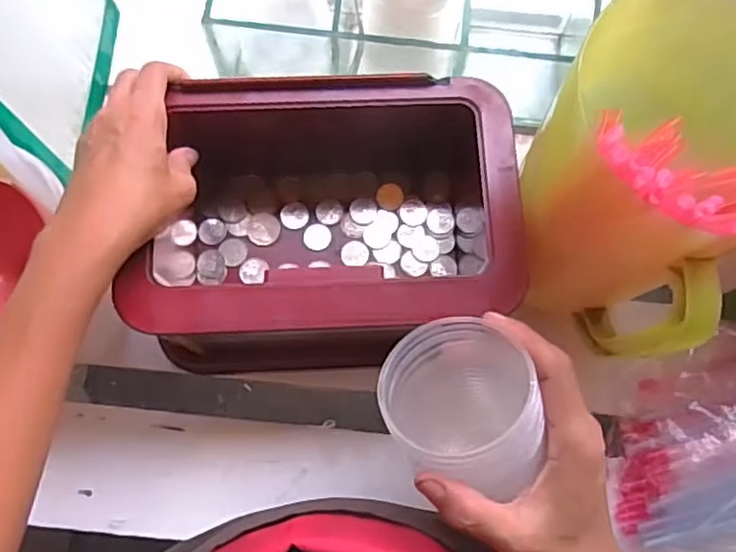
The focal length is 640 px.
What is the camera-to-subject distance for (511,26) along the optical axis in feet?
1.950

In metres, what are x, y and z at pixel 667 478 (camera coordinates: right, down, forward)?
(0.219, 0.148, 0.470)

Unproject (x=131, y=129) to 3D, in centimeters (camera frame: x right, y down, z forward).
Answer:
(-13.8, -8.6, 37.6)

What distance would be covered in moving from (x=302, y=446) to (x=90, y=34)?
0.394 m

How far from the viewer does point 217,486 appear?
1.631 ft

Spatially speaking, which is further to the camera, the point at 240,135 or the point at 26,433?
the point at 240,135

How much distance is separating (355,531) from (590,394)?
26.1 cm

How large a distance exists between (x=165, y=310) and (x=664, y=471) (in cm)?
37.2

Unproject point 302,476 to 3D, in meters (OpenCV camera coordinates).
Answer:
(-0.051, 0.157, 0.503)

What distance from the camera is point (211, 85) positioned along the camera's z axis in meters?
0.431

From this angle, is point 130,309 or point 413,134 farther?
point 413,134

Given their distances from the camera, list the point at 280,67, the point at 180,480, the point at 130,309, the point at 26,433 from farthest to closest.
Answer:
the point at 280,67, the point at 180,480, the point at 130,309, the point at 26,433

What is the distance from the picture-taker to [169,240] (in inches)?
19.94

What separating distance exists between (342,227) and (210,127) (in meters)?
0.132

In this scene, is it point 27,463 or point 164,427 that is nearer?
point 27,463

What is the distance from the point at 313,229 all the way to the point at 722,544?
390 millimetres

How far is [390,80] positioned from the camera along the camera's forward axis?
0.437 m

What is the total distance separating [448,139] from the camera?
0.524 m

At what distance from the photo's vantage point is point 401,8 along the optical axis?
0.507 meters

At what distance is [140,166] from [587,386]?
1.241 ft

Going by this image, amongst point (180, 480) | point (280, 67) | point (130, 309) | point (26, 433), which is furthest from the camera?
point (280, 67)

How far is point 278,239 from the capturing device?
1.698 feet

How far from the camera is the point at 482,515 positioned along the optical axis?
1.011 feet
